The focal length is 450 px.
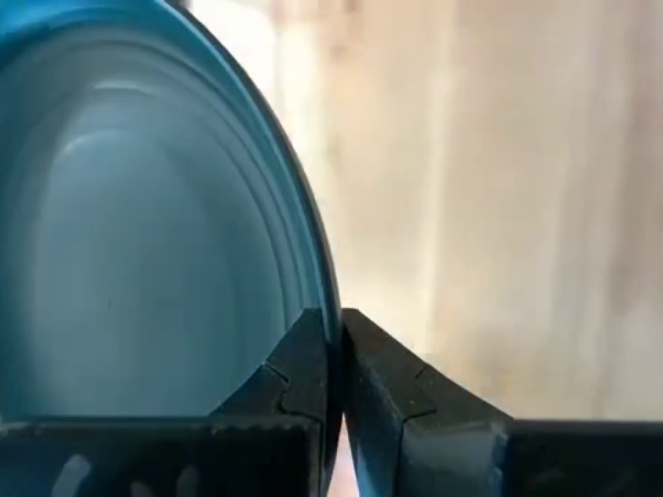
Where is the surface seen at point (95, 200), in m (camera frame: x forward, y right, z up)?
(0.149, -0.082, 0.017)

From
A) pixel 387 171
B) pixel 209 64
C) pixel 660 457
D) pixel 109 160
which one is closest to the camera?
pixel 660 457

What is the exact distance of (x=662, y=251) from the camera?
16.1 centimetres

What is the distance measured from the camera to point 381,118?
209 millimetres

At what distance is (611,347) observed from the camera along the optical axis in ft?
0.571

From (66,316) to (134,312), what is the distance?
34mm

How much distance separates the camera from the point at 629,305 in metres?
0.169

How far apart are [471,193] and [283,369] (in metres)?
0.144

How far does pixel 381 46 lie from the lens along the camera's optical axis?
0.204 meters

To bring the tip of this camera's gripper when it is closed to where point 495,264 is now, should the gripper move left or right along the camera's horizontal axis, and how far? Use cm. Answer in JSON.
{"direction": "right", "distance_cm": 6.7}

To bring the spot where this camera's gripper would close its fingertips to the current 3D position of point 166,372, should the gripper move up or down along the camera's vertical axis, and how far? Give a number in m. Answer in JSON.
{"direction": "down", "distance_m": 0.021}

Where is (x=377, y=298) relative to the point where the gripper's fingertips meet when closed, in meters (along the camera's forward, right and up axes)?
(0.117, 0.021, -0.005)

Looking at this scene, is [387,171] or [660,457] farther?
[387,171]

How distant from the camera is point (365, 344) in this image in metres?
0.084

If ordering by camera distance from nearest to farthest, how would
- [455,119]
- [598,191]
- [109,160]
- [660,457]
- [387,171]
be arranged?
[660,457]
[109,160]
[598,191]
[455,119]
[387,171]

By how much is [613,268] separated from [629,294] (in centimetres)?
1.1

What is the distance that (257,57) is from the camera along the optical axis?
0.243 m

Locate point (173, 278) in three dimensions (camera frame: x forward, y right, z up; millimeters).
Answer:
(142, -52, -10)

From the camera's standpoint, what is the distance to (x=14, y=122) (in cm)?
15.0

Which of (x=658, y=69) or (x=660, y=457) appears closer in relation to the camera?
(x=660, y=457)

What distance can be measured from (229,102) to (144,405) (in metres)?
0.105

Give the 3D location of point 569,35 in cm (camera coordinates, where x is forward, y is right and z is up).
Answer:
(16.5, 8.4, 7.6)

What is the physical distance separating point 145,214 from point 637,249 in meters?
0.170

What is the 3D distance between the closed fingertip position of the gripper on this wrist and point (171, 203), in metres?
0.069

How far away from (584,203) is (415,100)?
0.080m

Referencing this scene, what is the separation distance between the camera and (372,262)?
22.5 centimetres

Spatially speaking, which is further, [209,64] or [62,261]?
[62,261]
